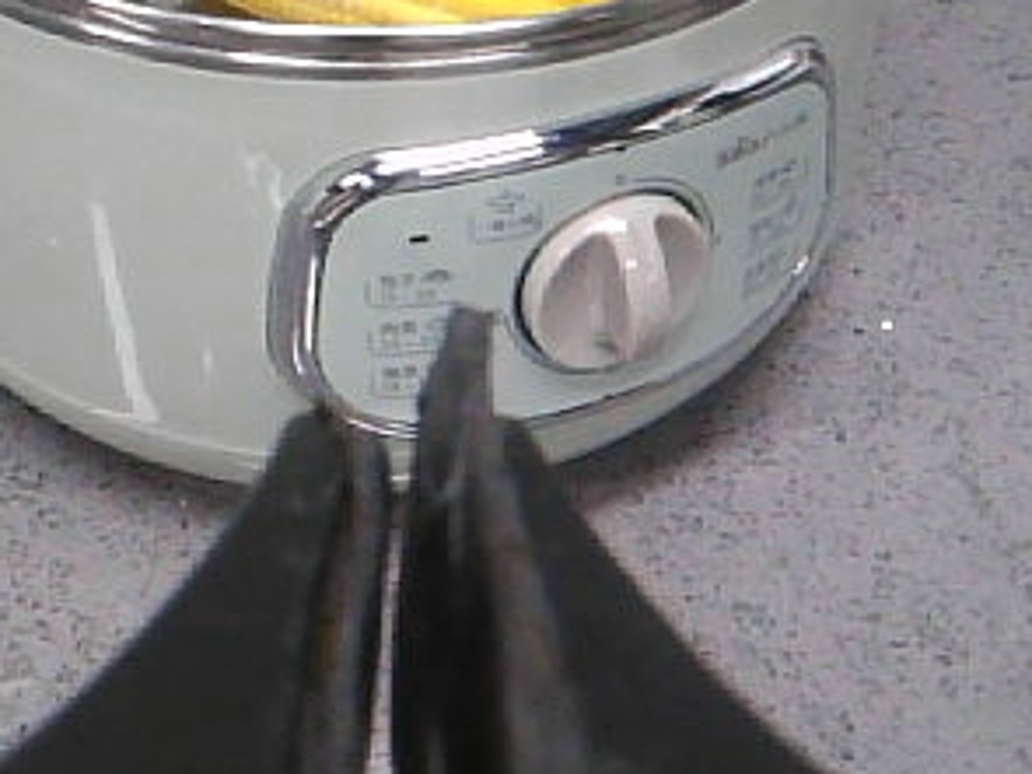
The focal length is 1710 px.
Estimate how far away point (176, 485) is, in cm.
38.9
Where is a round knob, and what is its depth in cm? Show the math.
Position in the image: (610, 288)
Opposite edges: (544, 352), (688, 209)
Size in the image = √((688 − 544)² + (352 − 209)²) = 203 px
True size ≈ 3.8 cm
Depth = focal length × true size / size in the image = 1710 × 3.8 / 203 = 32.0 cm
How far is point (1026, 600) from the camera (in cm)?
36.7
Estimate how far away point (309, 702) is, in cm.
7.7
